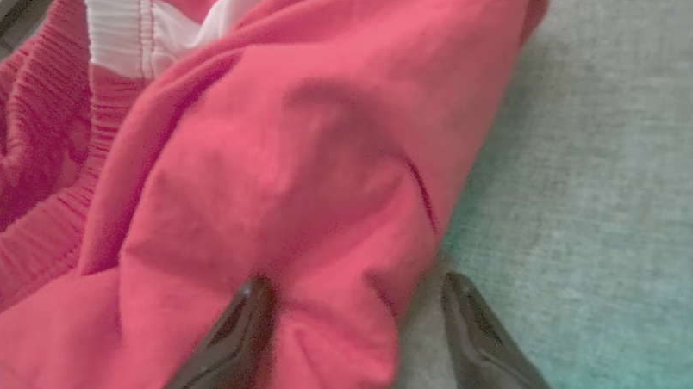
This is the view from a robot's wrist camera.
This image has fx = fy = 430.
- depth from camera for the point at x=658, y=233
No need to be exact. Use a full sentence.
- Seen from the camera, the point at x=658, y=233 lies at a depth of 0.08 metres.
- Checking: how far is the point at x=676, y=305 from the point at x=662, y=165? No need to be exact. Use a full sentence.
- The real-world distance between the point at x=676, y=305 and the point at x=662, y=165 is approximately 0.03 metres.
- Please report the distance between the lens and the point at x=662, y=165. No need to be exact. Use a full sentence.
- The estimated depth of the point at x=662, y=165 from the camera is 0.09 metres.
